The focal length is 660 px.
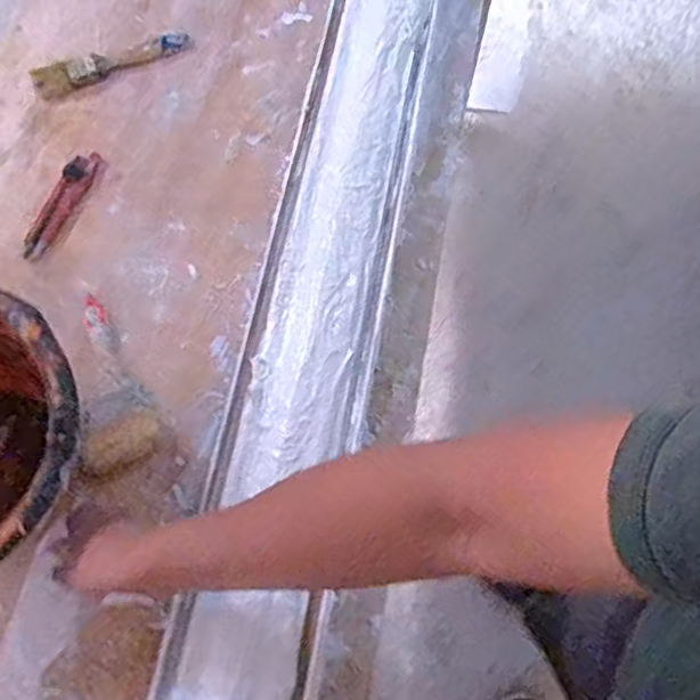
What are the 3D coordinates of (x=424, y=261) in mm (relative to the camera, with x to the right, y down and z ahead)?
(82, -97, 730)

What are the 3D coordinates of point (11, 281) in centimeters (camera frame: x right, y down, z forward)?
(-36.4, -7.4, 71.6)

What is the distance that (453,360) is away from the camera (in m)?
1.523

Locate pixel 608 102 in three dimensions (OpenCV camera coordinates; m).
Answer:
(0.699, -0.671, 1.799)

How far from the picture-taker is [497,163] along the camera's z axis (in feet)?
5.606

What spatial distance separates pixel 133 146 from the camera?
78.7cm

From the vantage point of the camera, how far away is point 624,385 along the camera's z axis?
151.9cm

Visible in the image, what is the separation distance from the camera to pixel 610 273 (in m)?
1.634

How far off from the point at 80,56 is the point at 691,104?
1.654 m

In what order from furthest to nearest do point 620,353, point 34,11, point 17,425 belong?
point 620,353, point 34,11, point 17,425

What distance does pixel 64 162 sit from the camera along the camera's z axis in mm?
778

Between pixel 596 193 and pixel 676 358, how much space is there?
1.552 ft

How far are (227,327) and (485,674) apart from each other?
40.45 inches

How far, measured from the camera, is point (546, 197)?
1703 millimetres

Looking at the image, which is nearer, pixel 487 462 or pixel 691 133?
pixel 487 462

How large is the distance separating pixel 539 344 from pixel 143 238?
1060 millimetres

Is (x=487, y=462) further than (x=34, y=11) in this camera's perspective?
No

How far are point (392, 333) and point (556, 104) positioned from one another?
4.432 ft

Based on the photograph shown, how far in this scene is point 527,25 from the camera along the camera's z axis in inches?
73.04

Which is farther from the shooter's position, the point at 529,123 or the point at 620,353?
the point at 529,123

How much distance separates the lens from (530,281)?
161.9 centimetres

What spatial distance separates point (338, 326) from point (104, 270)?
0.278 meters

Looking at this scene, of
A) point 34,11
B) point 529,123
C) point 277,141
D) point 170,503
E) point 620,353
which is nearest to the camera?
point 170,503
